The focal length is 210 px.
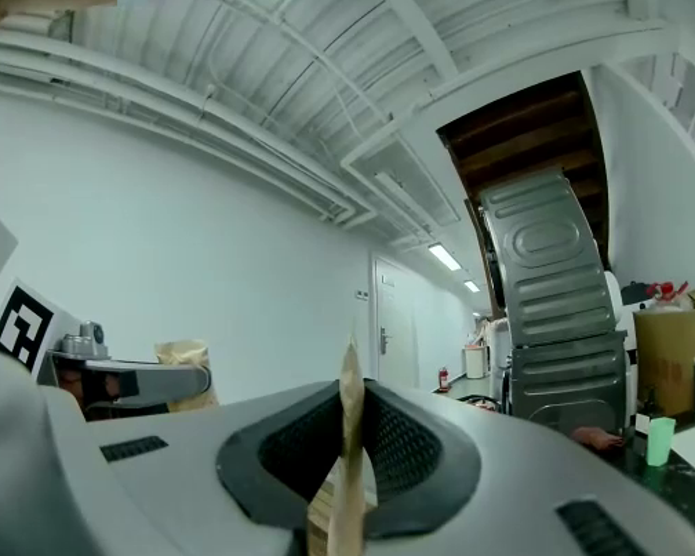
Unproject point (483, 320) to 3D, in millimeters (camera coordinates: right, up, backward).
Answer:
(3357, -1072, -4519)

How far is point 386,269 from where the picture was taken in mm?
2761

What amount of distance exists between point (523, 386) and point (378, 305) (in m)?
1.863

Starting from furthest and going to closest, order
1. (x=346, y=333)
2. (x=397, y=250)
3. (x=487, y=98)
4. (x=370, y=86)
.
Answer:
(x=397, y=250), (x=346, y=333), (x=370, y=86), (x=487, y=98)

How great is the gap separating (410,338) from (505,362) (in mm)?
1578

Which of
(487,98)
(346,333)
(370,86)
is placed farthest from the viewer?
(346,333)

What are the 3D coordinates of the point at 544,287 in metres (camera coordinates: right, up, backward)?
(0.839, -0.043, -0.681)

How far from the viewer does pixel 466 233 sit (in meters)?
2.619

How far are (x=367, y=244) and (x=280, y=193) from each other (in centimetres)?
121.7

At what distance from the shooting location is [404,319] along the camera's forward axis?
2836 mm

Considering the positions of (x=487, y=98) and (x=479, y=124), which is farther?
(x=479, y=124)

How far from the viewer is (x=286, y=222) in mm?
1795

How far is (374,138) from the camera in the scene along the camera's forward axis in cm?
128.4

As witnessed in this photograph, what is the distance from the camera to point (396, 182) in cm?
172.0

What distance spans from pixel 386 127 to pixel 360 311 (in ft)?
5.680

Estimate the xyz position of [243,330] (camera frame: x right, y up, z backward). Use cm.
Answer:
(-73.6, -36.9, -136.8)

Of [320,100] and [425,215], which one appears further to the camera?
[425,215]

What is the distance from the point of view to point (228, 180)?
145.8 cm

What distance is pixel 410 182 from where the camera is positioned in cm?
202.0

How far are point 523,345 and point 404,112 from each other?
1471mm

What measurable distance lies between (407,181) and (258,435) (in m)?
2.312

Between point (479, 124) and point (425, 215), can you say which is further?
point (425, 215)

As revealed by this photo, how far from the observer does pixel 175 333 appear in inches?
41.68
